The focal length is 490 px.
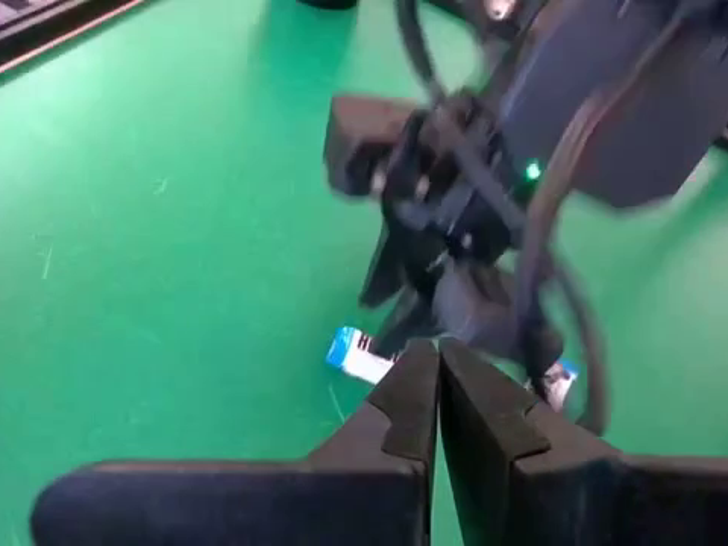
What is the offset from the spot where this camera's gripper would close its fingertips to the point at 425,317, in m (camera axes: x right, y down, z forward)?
(0.015, 0.003, 0.146)

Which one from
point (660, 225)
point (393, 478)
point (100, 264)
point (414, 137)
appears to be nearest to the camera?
point (393, 478)

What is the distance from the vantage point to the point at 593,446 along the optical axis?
59 millimetres

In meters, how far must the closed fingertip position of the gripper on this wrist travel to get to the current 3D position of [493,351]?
0.09

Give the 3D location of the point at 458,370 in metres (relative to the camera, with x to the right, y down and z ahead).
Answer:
(0.017, 0.017, 0.086)

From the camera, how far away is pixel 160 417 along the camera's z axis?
277 mm

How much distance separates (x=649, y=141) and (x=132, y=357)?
11.08 inches

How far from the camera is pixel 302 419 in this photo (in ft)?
0.96

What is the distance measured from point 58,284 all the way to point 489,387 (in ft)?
1.02

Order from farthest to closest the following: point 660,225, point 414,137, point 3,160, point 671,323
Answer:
1. point 660,225
2. point 671,323
3. point 3,160
4. point 414,137

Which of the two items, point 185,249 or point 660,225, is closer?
point 185,249

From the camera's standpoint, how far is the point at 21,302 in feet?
0.98

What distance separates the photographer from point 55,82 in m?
0.41

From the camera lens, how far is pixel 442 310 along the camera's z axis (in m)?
0.20

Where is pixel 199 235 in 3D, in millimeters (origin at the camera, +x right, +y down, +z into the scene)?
(-115, -26, 355)

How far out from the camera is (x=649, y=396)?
36.2 cm

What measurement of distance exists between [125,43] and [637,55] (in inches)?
18.24

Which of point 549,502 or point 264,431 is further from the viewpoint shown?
point 264,431

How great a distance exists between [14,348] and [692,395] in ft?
1.53

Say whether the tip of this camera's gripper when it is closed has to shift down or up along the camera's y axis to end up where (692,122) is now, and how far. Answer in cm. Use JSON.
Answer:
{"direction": "up", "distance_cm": 6.5}

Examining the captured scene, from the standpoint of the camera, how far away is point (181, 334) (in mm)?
308

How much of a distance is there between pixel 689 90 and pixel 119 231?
13.07 inches

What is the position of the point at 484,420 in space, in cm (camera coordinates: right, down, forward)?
(1.7, 2.1, 6.8)

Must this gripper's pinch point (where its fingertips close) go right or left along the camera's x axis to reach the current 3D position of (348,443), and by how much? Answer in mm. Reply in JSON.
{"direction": "left", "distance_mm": 19}

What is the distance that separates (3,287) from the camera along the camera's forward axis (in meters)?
0.30

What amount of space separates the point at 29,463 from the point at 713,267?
57.7 centimetres

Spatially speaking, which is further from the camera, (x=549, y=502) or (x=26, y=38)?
(x=26, y=38)
